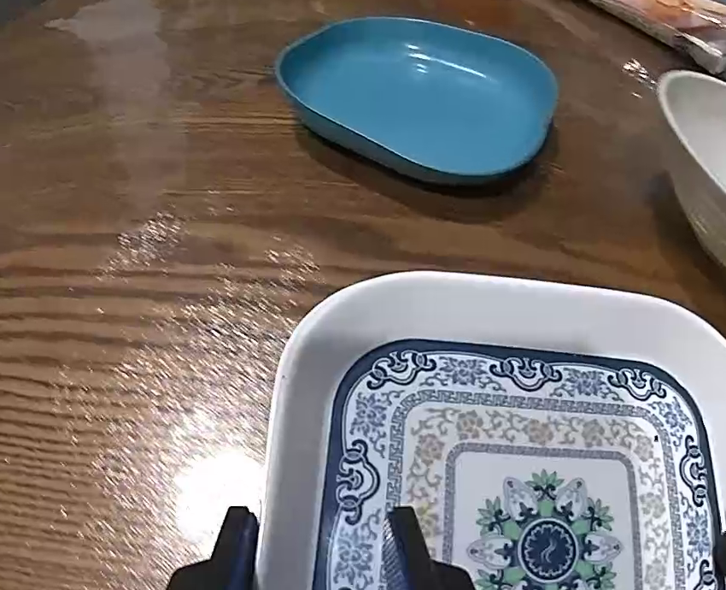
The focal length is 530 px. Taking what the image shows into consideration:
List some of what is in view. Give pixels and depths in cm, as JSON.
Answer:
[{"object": "blue oval dish", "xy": [417, 98], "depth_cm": 26.4}, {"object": "snack packet", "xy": [643, 0], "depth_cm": 35.6}, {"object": "round wooden table", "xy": [28, 346], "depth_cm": 17.0}]

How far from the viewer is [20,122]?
263mm

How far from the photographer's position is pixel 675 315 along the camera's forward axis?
0.15 m

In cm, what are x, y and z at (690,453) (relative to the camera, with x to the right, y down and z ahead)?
(10.4, 4.4, 13.6)

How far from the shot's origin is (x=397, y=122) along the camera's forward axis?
0.25 m

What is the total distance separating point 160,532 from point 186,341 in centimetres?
6.7

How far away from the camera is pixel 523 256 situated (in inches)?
8.15

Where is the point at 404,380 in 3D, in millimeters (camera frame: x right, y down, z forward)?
(12, 24, 147)

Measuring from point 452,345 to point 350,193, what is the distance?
94 mm

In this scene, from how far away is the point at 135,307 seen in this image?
0.598ft

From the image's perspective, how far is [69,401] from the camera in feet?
0.52

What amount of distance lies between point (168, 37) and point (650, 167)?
31.5cm

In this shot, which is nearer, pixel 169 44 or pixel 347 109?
pixel 347 109

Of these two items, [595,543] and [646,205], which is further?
[646,205]

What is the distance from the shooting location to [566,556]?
0.12m

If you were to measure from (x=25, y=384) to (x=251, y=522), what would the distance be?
0.12 m

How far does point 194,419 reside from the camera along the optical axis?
158 millimetres

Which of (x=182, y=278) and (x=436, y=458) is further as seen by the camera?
(x=182, y=278)
